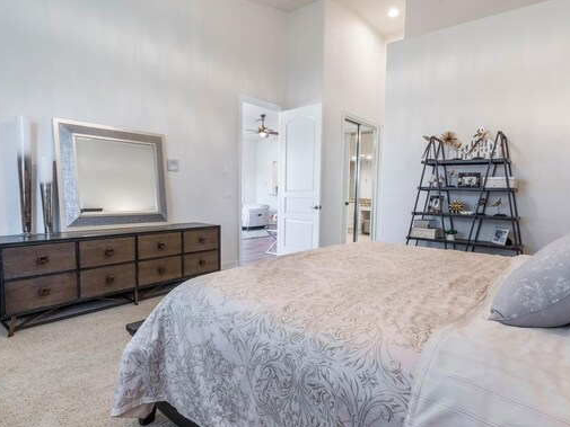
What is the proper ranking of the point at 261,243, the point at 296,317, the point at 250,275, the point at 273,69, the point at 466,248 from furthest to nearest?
the point at 261,243, the point at 273,69, the point at 466,248, the point at 250,275, the point at 296,317

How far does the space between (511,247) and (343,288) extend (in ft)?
8.39

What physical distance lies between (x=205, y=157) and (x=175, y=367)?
316cm

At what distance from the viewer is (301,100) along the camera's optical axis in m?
4.81

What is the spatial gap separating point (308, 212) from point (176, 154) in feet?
5.82

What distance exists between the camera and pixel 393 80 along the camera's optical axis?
13.2ft

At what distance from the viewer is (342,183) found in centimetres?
504

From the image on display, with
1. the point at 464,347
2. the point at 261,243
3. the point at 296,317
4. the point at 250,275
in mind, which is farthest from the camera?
the point at 261,243

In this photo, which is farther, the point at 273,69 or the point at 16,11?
the point at 273,69

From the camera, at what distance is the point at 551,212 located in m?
2.95

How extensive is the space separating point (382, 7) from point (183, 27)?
8.83ft

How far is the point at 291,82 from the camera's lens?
16.2ft

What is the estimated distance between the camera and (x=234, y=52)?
4.34 metres

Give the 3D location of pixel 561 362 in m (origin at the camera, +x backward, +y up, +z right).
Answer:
(-0.70, -0.33, 0.61)

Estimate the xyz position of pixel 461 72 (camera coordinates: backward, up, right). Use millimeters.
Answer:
(-3505, 1490, 1867)

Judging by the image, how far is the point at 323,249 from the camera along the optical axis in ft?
7.13

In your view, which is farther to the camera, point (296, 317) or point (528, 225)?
point (528, 225)

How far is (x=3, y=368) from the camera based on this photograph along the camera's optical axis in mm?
2083

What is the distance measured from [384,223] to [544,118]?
1.91 meters

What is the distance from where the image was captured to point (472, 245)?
3.25 m

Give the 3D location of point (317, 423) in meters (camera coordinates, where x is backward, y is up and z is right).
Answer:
(-0.88, -0.55, 0.09)

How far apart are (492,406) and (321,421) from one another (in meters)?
0.42

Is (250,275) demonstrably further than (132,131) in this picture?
No
